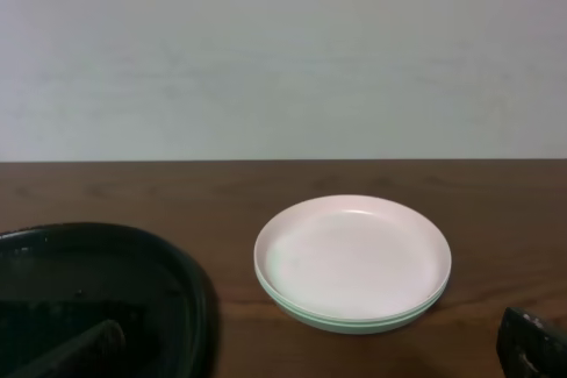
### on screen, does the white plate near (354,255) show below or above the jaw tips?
Above.

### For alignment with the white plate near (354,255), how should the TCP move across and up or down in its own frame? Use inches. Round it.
2 inches right, 5 inches down.

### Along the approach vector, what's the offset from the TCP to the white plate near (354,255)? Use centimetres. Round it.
26 centimetres.

